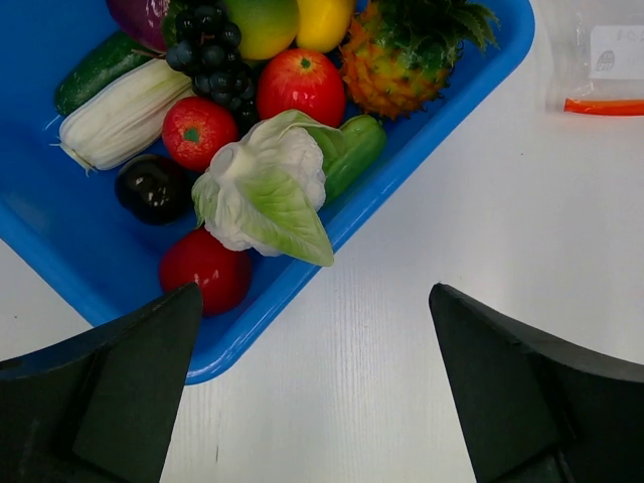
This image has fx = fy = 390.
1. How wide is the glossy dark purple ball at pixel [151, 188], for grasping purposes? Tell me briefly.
0.061m or so.
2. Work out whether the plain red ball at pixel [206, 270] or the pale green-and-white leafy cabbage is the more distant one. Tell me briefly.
The plain red ball is the farther one.
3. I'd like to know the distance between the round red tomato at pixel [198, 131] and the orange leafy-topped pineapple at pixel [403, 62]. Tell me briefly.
Approximately 0.174m.
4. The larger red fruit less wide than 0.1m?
yes
